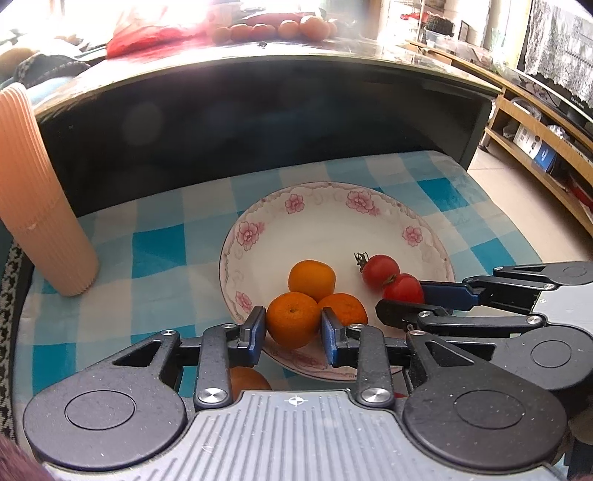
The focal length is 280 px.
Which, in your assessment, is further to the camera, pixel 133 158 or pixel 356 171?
pixel 356 171

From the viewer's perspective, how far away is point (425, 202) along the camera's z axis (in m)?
0.299

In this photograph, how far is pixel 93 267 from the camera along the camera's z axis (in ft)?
0.669

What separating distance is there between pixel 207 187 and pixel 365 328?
0.243 m

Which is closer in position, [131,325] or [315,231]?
[131,325]

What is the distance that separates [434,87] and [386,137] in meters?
0.095

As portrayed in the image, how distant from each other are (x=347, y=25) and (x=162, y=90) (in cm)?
56.5

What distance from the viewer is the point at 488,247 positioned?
0.258 meters

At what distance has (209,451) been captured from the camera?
42 millimetres

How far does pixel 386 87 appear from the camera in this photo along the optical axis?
263mm

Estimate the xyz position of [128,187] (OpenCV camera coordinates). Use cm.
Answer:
(-18.5, -6.9, 26.0)

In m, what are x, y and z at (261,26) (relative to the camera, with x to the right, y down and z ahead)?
(-0.050, -0.322, 0.301)

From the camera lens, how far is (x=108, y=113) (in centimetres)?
18.6

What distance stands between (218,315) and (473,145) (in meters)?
0.459

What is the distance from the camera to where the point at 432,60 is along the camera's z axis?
0.355 metres

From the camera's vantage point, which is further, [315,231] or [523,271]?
[315,231]

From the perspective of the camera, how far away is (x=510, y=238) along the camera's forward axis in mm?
269
